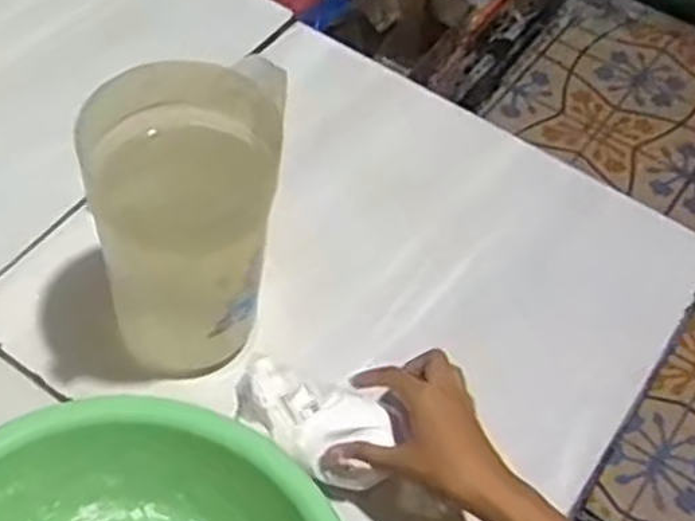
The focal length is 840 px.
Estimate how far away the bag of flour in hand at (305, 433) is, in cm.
62.7
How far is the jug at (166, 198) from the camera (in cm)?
63.4
